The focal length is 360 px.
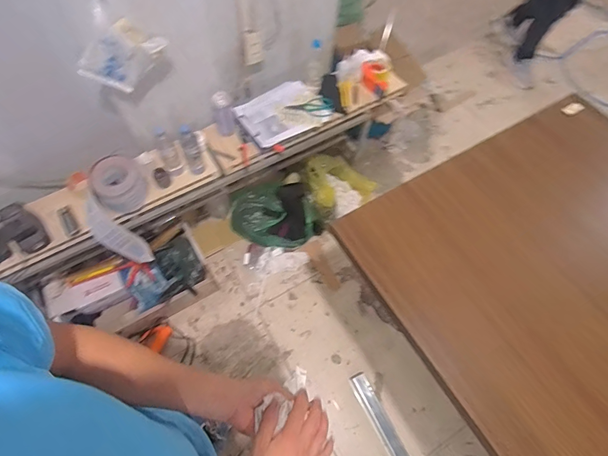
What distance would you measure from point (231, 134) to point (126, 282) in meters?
0.769

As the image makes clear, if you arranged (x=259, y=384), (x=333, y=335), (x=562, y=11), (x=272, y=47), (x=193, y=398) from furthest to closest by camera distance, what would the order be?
(x=562, y=11) → (x=333, y=335) → (x=272, y=47) → (x=259, y=384) → (x=193, y=398)

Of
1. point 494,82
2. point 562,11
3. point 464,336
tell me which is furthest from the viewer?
point 494,82

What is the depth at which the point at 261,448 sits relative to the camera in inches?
20.24

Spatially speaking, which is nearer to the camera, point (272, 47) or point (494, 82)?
point (272, 47)

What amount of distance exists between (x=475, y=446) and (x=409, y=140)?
1.325 metres

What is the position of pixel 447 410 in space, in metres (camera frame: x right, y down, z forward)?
(0.527, 0.675, 1.363)

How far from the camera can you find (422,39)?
205.4 cm

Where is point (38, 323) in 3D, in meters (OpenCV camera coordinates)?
(-0.273, 0.098, 0.350)

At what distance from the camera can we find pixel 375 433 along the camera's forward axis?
4.493 feet

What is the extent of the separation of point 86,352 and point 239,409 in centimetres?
23.4

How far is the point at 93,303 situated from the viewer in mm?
1450

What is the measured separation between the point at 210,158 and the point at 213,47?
361mm

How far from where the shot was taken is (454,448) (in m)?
1.331

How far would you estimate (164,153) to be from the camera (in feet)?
3.744

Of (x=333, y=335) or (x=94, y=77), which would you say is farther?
(x=333, y=335)

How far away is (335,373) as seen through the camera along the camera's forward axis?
4.745 ft

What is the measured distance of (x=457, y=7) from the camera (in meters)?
2.180

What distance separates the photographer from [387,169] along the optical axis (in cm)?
182.7

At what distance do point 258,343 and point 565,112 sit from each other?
1273 millimetres

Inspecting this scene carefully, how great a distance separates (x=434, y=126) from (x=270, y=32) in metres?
1.036

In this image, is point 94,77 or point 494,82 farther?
point 494,82

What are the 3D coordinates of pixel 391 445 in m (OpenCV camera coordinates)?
(0.320, 0.806, 1.350)
